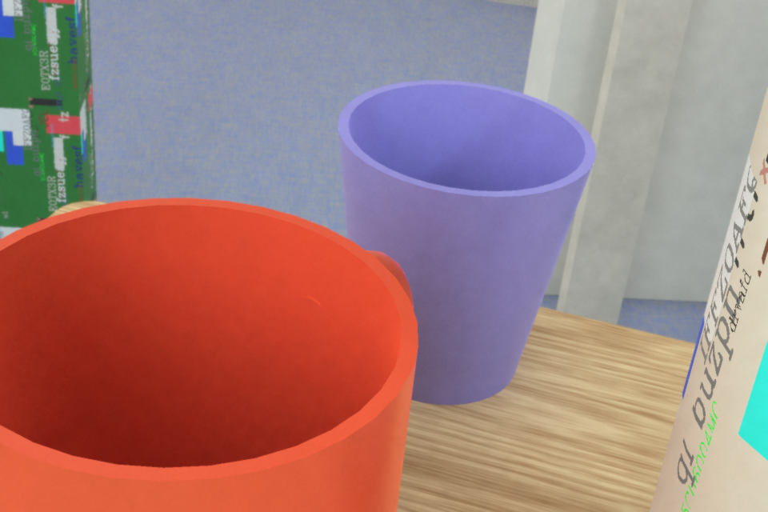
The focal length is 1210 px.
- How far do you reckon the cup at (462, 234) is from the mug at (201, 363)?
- About 0.087 metres
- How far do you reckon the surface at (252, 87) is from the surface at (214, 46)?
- About 0.247 metres
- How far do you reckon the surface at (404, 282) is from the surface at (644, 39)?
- About 1.520 metres
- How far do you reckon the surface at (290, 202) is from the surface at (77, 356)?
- About 2.020 metres
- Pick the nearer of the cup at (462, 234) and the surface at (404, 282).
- The surface at (404, 282)
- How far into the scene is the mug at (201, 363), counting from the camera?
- About 0.275 metres
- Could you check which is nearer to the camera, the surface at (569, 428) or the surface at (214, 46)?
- The surface at (569, 428)
